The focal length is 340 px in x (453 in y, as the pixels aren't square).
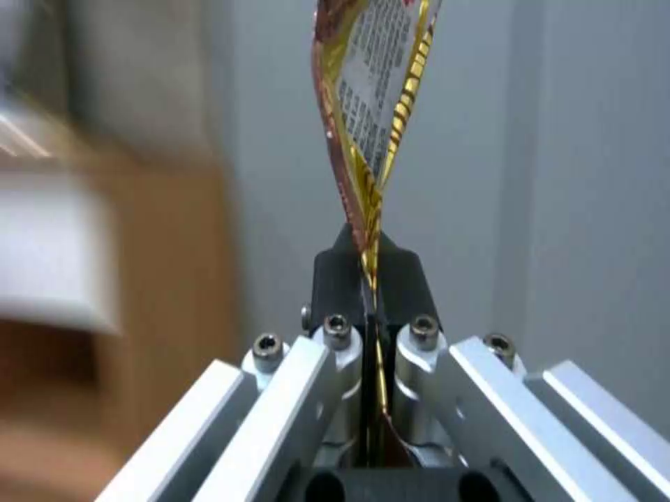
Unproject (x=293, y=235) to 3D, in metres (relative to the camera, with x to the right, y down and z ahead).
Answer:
(-0.085, -0.026, 0.691)

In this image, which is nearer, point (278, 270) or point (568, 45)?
point (568, 45)

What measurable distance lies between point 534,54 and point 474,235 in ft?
0.76

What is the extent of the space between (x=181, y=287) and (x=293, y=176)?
10.82 inches

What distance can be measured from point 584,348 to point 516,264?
0.15 meters

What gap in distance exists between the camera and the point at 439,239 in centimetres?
60.6

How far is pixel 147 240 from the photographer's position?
1.446ft

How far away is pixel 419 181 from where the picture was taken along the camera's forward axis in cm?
60.5

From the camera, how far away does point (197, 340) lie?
540 mm

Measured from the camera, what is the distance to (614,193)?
51.6 centimetres

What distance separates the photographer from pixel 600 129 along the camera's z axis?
0.51 meters

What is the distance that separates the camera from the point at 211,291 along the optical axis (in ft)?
1.88

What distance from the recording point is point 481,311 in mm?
597

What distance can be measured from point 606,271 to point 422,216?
0.966 feet

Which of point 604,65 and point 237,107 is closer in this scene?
point 604,65

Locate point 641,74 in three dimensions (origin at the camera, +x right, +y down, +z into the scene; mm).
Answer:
(448, -196, 489)

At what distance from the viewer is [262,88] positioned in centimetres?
67.6

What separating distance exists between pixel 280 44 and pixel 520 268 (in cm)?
53.5

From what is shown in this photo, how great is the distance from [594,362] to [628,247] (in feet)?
0.49

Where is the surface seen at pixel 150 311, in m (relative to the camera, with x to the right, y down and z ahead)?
(-0.245, 0.059, 0.447)
